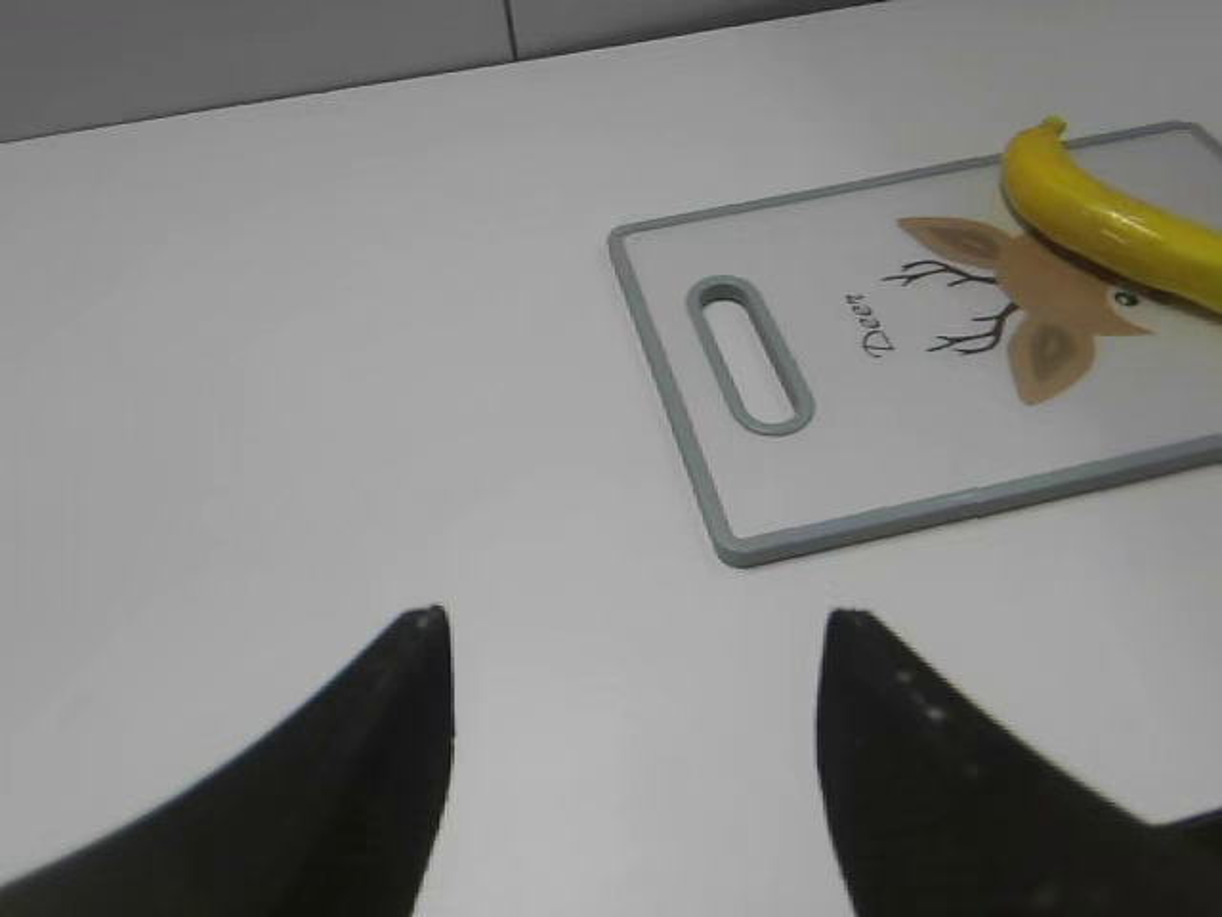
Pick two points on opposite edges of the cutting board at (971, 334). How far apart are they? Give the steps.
Physical size: about 25.7 cm
Edge pixels: (663, 401), (1161, 294)
Size in the image = sqrt((1161 - 663)^2 + (401 - 294)^2) = 509 px
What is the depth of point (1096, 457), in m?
0.413
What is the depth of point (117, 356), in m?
0.490
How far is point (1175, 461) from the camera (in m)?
0.411
